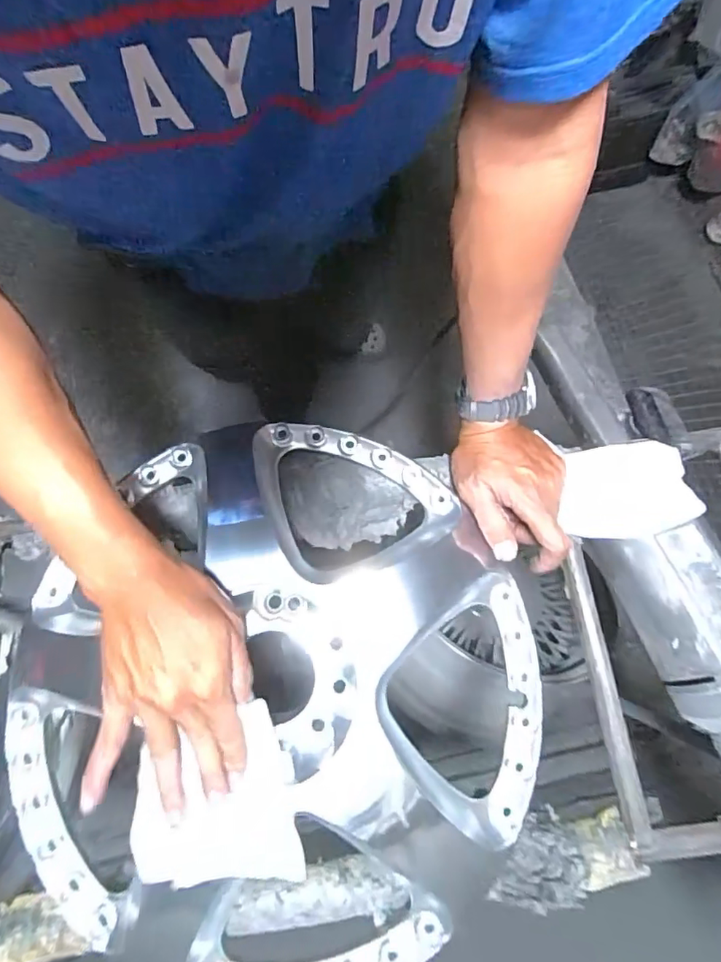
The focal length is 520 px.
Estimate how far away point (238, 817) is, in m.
0.344
